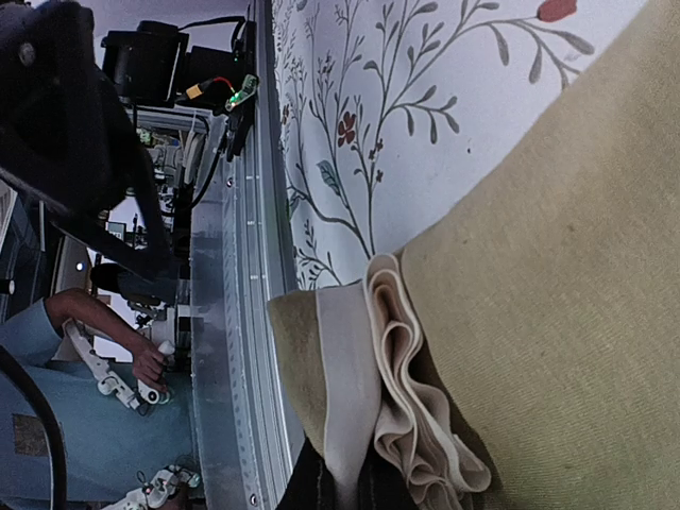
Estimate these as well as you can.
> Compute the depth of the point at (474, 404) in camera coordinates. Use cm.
6.7cm.
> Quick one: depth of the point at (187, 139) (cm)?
70.7cm.
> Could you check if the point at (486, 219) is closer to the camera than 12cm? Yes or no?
Yes.
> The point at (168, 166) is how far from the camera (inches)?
46.4in.
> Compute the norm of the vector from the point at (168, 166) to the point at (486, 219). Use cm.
132.4cm.
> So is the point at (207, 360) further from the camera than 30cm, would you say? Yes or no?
Yes.
